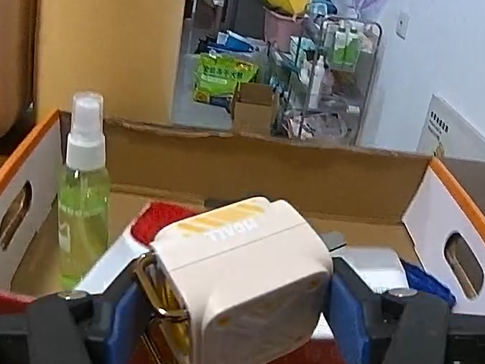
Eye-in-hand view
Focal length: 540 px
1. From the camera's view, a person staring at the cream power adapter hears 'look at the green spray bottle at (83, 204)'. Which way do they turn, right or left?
Left
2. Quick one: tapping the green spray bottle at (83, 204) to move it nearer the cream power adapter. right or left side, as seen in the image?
Left
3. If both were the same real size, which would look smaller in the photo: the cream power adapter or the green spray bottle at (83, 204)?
The green spray bottle
